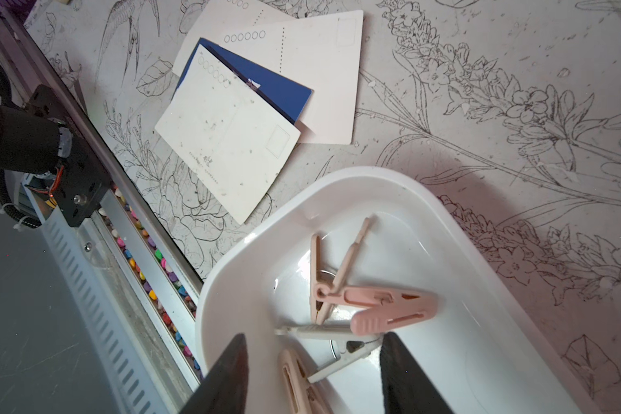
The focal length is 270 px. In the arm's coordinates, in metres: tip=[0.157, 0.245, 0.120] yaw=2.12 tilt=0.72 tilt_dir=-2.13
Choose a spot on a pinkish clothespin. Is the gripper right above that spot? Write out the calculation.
Pinkish clothespin: at (395, 307)
Going straight down, the gripper lands at: (367, 298)
Gap right in the picture ~ 0.019 m
Gap up in the picture ~ -0.002 m
Picture right, in the arm's axes = (cos(yaw), sin(yaw)) = (cos(2.12), sin(2.12)) = (-0.522, 0.853)
Picture up, in the arm's axes = (-sin(yaw), cos(yaw)) = (-0.853, -0.522)
Move = gap right * picture right + gap up * picture up = 0.019 * (-0.522, 0.853) + (-0.002) * (-0.853, -0.522) = (-0.008, 0.017) m
Target = tip + move = (0.157, 0.245) + (-0.008, 0.017) = (0.149, 0.262) m
Length of the move = sqrt((-0.008)**2 + 0.017**2) = 0.019 m
Lined up (within 0.02 m)? 0.019 < 0.02, so yes
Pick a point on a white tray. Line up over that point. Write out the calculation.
White tray: at (481, 351)
Going straight down, the gripper lands at: (367, 298)
Gap right in the picture ~ 0.068 m
Gap up in the picture ~ -0.027 m
Picture right, in the arm's axes = (cos(yaw), sin(yaw)) = (cos(2.12), sin(2.12)) = (-0.522, 0.853)
Picture up, in the arm's axes = (-sin(yaw), cos(yaw)) = (-0.853, -0.522)
Move = gap right * picture right + gap up * picture up = 0.068 * (-0.522, 0.853) + (-0.027) * (-0.853, -0.522) = (-0.012, 0.072) m
Target = tip + move = (0.157, 0.245) + (-0.012, 0.072) = (0.145, 0.317) m
Length of the move = sqrt((-0.012)**2 + 0.072**2) = 0.073 m
Lined up to begin with (within 0.02 m)? 0.073 >= 0.02, so no
